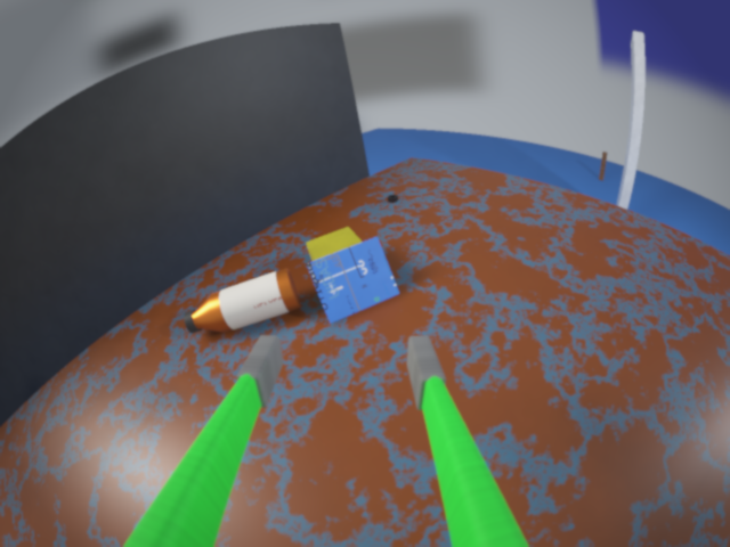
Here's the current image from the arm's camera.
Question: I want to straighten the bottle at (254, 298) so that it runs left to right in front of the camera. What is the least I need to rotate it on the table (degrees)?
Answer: 17

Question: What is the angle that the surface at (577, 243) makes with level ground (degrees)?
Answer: 0

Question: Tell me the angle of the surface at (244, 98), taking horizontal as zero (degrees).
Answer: 90

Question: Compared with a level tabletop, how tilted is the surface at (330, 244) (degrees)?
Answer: 0

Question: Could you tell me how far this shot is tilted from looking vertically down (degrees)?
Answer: 53

